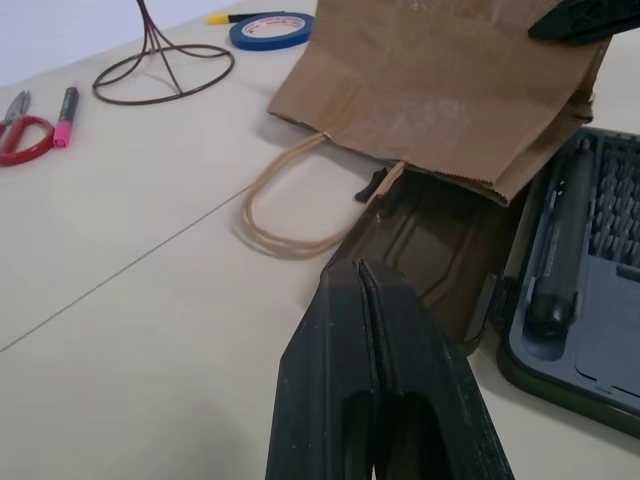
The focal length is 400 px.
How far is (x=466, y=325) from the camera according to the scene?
18.3 cm

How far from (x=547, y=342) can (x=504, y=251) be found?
6.3 centimetres

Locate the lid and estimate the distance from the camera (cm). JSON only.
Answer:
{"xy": [421, 250], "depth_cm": 21.7}

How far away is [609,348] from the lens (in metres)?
0.16

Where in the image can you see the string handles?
(284, 216)

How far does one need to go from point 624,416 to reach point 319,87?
0.929 ft

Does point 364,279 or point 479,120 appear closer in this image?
point 364,279

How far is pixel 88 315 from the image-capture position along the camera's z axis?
212mm

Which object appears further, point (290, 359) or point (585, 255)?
point (585, 255)

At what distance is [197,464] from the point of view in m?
0.15

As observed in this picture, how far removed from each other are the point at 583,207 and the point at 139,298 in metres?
0.24

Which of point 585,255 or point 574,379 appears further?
point 585,255

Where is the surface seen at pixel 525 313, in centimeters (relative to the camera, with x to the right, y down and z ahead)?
(8.9, 3.1, 17.0)

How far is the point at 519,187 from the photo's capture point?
220mm

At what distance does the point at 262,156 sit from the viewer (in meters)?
0.31

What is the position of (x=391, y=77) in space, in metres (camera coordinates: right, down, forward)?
(0.053, -0.122, 0.294)

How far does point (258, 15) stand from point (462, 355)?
60.7cm

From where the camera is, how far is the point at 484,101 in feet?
0.80

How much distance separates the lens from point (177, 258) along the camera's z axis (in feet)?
0.78
